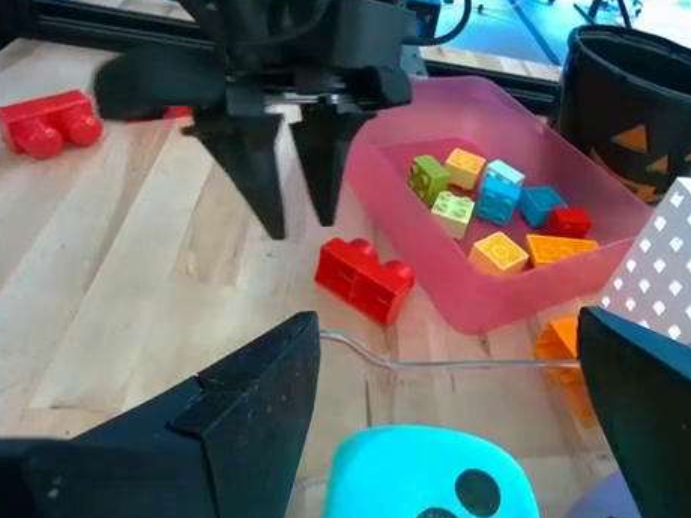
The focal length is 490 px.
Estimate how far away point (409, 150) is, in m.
0.502
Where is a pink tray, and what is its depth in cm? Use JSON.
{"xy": [446, 293], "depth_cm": 34.0}
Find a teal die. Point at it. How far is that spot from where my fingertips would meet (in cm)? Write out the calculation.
Where the fingertips would meet: at (462, 338), depth: about 10.9 cm
Teal die: at (416, 475), depth: about 18.2 cm
Forward = object depth - fingertip depth = 18.2 - 10.9 = 7.3 cm
Right of the fingertips: about -1.0 cm
Down from the fingertips: about 6.3 cm
Distance = sqrt(forward^2 + right^2 + down^2) = sqrt(7.3^2 + (-1.0)^2 + 6.3^2) = 9.7 cm
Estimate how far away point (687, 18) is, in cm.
362.7
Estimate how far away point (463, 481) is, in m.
0.183
